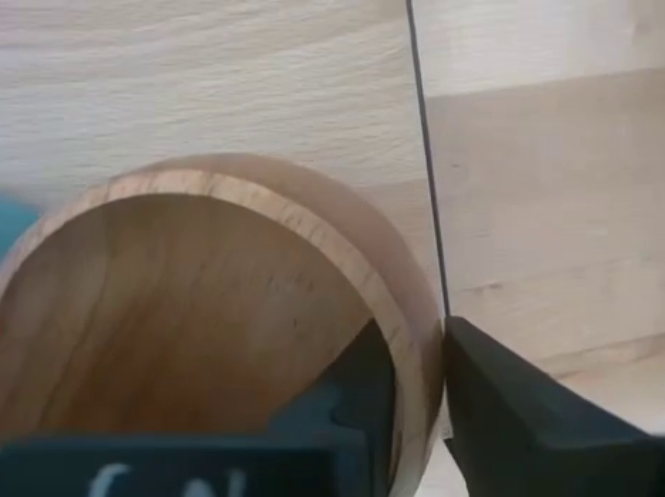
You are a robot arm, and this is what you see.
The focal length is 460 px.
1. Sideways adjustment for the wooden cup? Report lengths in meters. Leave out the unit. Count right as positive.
-0.067
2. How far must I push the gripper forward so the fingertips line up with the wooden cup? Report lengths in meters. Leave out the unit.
0.028
